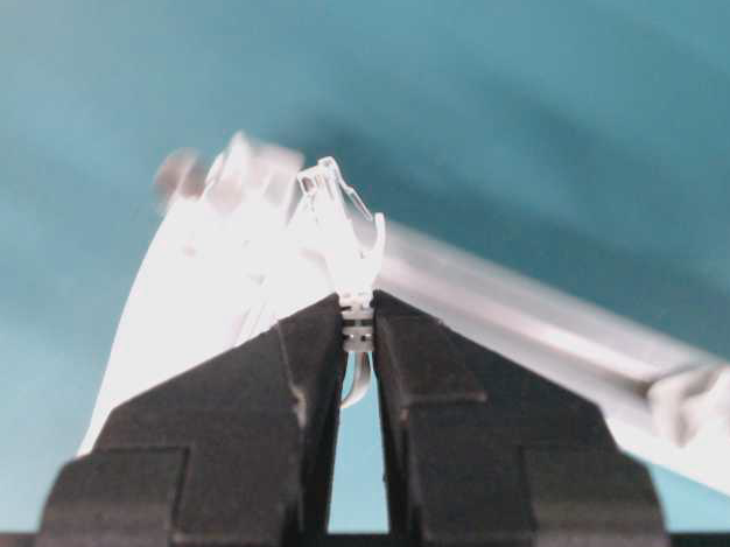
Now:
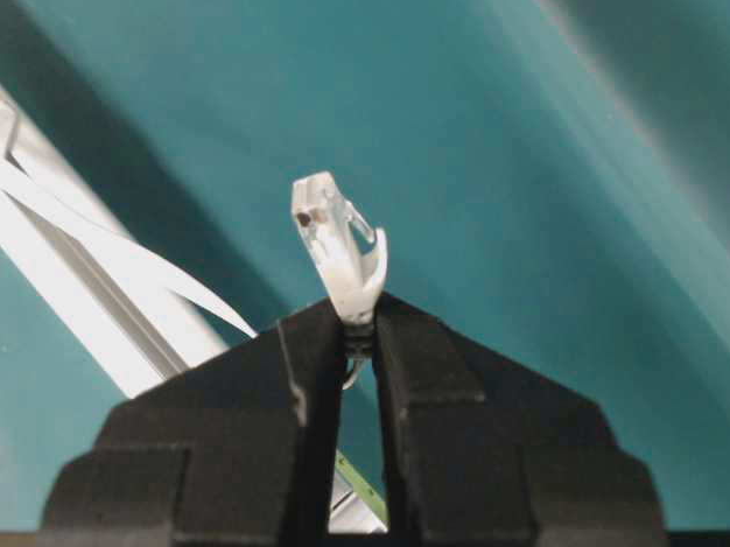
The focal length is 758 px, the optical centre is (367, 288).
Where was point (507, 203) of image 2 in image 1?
out of view
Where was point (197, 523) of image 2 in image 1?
on the gripper
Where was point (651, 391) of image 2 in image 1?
out of view
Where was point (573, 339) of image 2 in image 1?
out of view
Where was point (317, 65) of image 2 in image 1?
out of view
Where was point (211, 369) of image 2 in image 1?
on the gripper
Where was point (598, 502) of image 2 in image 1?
on the gripper
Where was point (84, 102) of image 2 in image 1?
out of view
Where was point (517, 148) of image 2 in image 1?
out of view
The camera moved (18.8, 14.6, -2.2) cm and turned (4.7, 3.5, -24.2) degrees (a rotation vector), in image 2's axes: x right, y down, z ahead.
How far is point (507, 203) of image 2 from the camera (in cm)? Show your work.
In image 1: out of view, so can't triangulate
Depth by eye ≈ 25.8 cm
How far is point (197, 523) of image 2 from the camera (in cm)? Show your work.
In image 1: it moves with the camera, so can't triangulate
Depth by eye ≈ 6.9 cm
